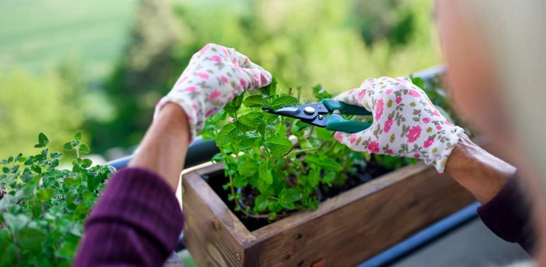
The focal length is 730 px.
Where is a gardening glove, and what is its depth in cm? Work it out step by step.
Location: (400, 123)
Edges: (340, 94), (454, 147)
Size in the image = √((454 - 340)² + (147 - 94)²) = 126 px
Actual size ≈ 16.4 cm
Depth = focal length · actual size / size in the image = 730 · 16.4 / 126 = 95.0 cm
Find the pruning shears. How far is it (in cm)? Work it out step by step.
Location: (323, 117)
Edges: (262, 108), (370, 124)
Size in the image = √((370 - 262)² + (124 - 108)²) = 109 px
Actual size ≈ 14.6 cm
Depth = focal length · actual size / size in the image = 730 · 14.6 / 109 = 97.8 cm
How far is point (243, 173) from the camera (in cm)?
102.4
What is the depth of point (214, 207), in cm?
103.0
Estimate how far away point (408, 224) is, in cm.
118.3
